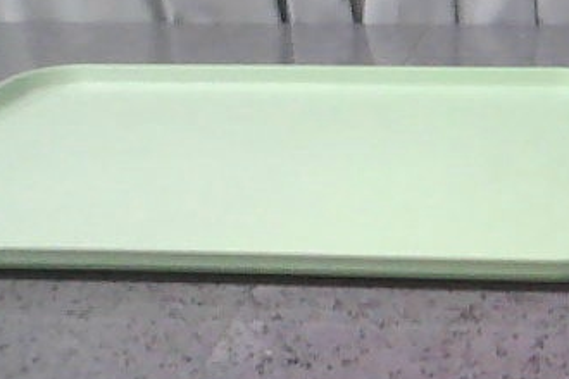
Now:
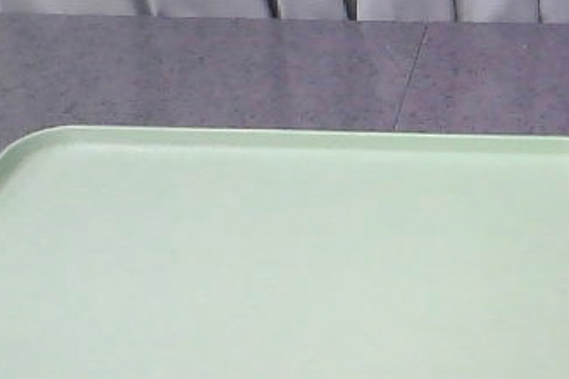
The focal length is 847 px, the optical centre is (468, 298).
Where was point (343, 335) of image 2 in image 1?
[334, 186]
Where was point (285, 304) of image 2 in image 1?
[276, 167]
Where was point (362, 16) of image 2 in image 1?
[368, 20]
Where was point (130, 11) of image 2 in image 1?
[148, 18]
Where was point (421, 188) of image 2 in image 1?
[418, 104]
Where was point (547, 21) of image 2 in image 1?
[544, 23]
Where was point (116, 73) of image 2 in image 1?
[129, 51]
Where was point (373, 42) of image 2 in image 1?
[377, 39]
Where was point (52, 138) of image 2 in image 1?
[60, 75]
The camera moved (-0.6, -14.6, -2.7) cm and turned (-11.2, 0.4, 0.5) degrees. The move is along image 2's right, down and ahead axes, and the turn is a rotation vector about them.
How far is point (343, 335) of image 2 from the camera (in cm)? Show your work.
Match in image 1: (334, 186)
Lens distortion: small
Without the rotation = (334, 186) rotated by (11.2, -0.4, -0.5) degrees = (320, 12)
Shift in y = 12 - 335 = -323 px
Pixels from centre = 12 - 298 = -286 px
Depth = (focal length * move down - pixels from centre * move ahead) / shift = (847 * (-14.6) - (-286) * (-2.7)) / (-323) = (-12366.2 - 772.2) / (-323) = -13138.4 / (-323) = 40.7 cm
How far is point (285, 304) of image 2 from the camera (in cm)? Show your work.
Match in image 1: (276, 167)
Lens distortion: small
Without the rotation = (276, 167) rotated by (11.2, -0.4, -0.5) degrees = (258, -9)
Shift in y = -9 - 304 = -313 px
Pixels from centre = -9 - 298 = -307 px
Depth = (focal length * move down - pixels from centre * move ahead) / shift = (847 * (-14.6) - (-307) * (-2.7)) / (-313) = (-12366.2 - 828.9) / (-313) = -13195.1 / (-313) = 42.2 cm
